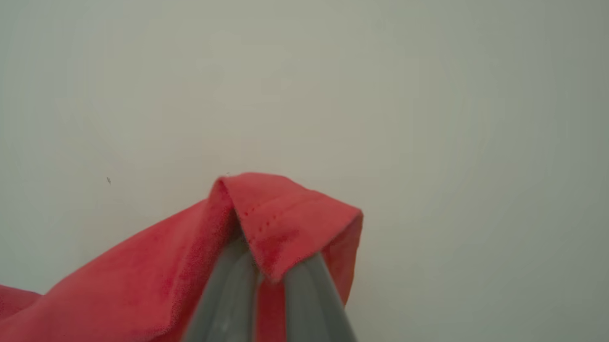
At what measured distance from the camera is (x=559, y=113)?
302 mm

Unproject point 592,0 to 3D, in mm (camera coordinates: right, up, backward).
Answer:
(252, 148, -265)

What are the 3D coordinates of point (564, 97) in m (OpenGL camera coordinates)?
(0.248, 0.071, -0.298)

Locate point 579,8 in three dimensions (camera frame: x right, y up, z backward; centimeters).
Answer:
(24.3, 14.3, -26.9)

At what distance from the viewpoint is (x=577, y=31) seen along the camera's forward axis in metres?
0.28

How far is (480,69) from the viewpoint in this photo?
0.991 ft

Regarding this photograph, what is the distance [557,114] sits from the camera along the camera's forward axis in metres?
0.30

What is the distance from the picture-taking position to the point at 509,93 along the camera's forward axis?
1.003 ft

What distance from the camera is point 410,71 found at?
1.044 ft

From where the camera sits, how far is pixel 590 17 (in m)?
0.27

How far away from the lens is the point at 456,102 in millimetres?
311

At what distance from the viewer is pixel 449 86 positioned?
30.8 cm
